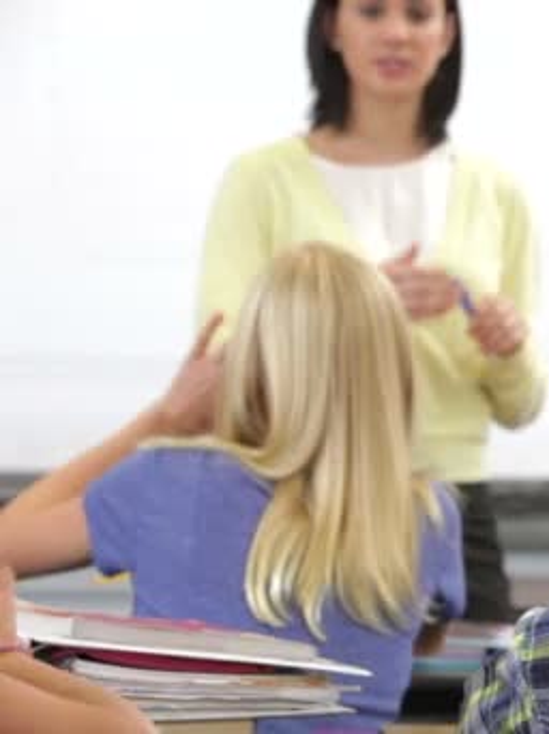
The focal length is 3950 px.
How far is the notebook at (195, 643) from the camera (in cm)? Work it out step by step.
Opposite edges: (17, 625), (371, 672)
Physical span ≈ 26.5 cm
Span in pixels = √((371 - 17)² + (672 - 625)²) = 357 px
Depth = focal length × physical span / span in pixels = 3950 × 26.5 / 357 = 293.2 cm
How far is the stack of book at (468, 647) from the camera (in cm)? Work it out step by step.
Opposite edges: (413, 677), (512, 626)
Physical span ≈ 10.4 cm
Span in pixels = √((512 - 413)² + (677 - 626)²) = 111 px
Depth = focal length × physical span / span in pixels = 3950 × 10.4 / 111 = 370.1 cm
